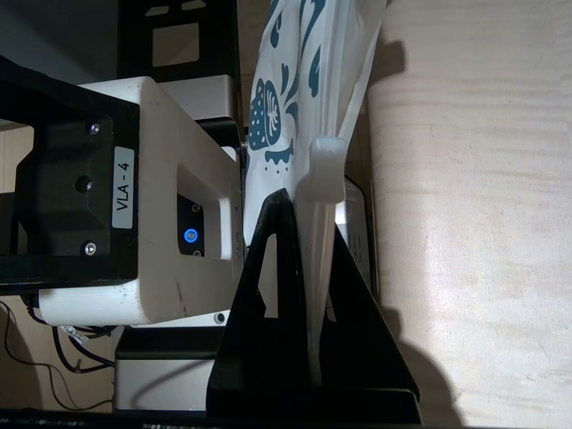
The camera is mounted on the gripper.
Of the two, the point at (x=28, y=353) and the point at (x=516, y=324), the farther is the point at (x=28, y=353).
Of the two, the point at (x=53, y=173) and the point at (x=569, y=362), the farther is the point at (x=569, y=362).
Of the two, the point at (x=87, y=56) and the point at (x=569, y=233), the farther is the point at (x=87, y=56).
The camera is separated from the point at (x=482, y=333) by 28 cm.
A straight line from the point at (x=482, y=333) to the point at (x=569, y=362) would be 5 cm long.
